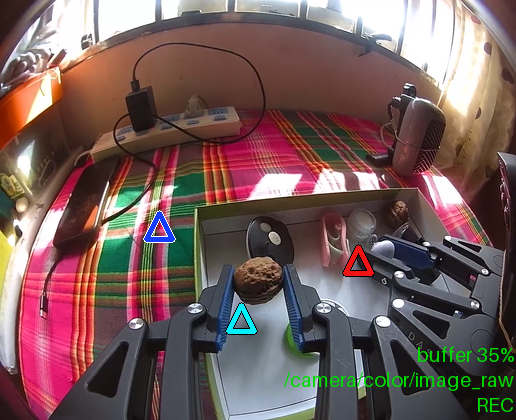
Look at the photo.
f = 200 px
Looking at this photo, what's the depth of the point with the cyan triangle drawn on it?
around 122 millimetres
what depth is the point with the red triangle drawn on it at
around 151 millimetres
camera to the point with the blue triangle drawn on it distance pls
around 170 millimetres
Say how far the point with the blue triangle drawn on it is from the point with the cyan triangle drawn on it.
around 111 millimetres
